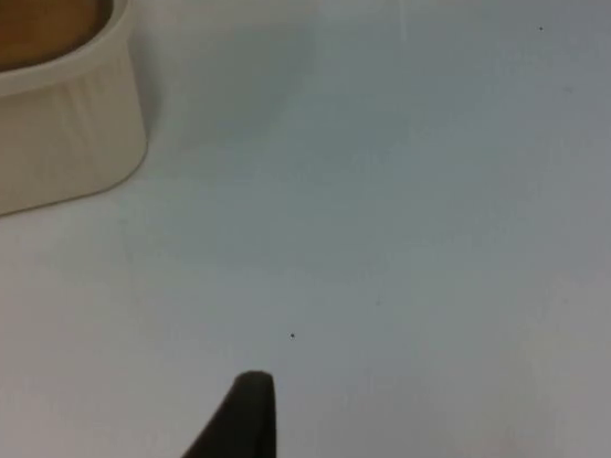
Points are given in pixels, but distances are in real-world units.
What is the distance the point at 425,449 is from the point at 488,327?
9.8 cm

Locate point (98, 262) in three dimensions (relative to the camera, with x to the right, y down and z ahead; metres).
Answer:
(-0.152, 0.025, 0.498)

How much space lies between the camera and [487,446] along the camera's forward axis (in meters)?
0.397

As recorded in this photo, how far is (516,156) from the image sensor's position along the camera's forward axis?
558mm

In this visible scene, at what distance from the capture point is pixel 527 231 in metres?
0.505

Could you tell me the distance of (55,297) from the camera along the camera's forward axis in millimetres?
478

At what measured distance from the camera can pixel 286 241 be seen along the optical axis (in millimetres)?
506

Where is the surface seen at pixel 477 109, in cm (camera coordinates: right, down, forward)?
(15.2, -10.5, 59.8)

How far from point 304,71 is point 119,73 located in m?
0.213

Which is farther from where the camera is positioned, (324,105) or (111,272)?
(324,105)

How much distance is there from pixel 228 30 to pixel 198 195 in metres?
0.233

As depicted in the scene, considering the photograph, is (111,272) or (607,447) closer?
(607,447)

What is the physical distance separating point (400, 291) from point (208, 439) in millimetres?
392

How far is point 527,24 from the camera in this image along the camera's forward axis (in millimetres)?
681

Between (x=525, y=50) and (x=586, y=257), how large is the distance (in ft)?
0.835

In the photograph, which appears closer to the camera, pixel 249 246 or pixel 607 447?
pixel 607 447

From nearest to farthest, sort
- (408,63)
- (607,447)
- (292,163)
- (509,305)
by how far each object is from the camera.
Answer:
1. (607,447)
2. (509,305)
3. (292,163)
4. (408,63)

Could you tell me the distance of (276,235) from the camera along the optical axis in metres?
0.509

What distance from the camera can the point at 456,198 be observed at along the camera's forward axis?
52.9 centimetres

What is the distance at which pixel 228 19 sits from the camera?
2.314 feet

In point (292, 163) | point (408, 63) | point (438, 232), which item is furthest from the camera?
point (408, 63)

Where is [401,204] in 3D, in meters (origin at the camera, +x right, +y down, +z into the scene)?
(0.075, -0.019, 0.526)

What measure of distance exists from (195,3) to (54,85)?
32.3 cm
